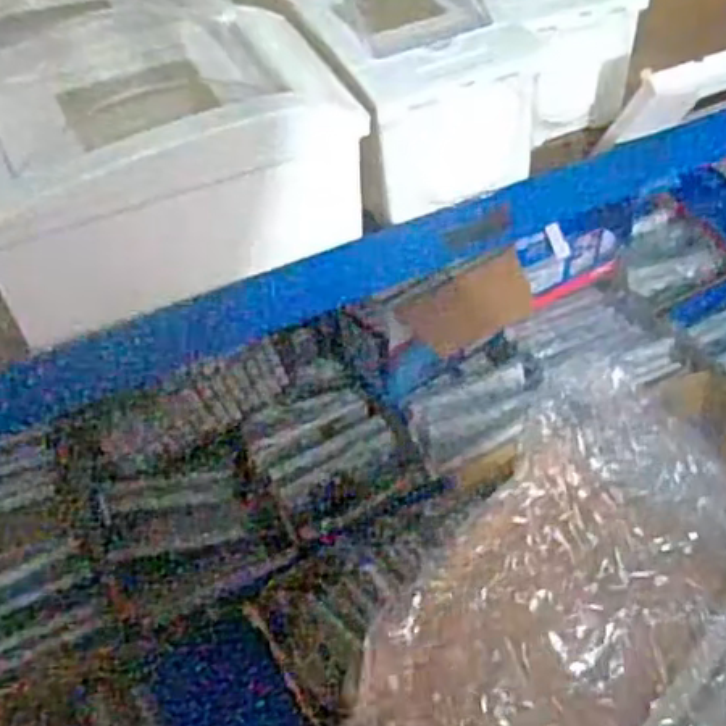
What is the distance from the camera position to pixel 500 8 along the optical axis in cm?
35.7

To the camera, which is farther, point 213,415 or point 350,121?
point 213,415

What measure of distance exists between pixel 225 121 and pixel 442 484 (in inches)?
24.20

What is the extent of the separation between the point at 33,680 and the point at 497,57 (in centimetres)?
62.1

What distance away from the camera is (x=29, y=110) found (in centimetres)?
31.9

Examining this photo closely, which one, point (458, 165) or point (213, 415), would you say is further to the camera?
point (213, 415)

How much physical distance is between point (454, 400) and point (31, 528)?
0.39 meters

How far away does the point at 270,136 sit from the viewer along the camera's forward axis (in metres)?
0.31

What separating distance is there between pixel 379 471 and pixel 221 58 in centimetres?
58.9

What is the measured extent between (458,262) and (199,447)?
11.45 inches

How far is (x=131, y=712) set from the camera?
29.51 inches

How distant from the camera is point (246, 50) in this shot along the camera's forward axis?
335 millimetres

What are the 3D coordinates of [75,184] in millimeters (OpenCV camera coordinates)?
(-84, -53, 300)

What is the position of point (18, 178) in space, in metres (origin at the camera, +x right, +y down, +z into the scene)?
(-0.098, -0.054, 0.296)

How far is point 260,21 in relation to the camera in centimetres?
34.5

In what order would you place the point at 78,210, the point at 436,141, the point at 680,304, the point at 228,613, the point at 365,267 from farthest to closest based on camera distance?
the point at 680,304, the point at 365,267, the point at 228,613, the point at 436,141, the point at 78,210

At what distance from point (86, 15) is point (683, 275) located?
0.81 metres

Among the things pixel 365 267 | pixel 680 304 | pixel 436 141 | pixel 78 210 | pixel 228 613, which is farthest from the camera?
pixel 680 304

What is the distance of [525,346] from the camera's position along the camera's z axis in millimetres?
946

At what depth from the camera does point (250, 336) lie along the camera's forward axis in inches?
34.62

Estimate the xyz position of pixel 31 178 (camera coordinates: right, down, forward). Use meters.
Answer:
(-0.095, -0.055, 0.298)

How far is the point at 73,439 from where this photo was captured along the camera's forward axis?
0.88m
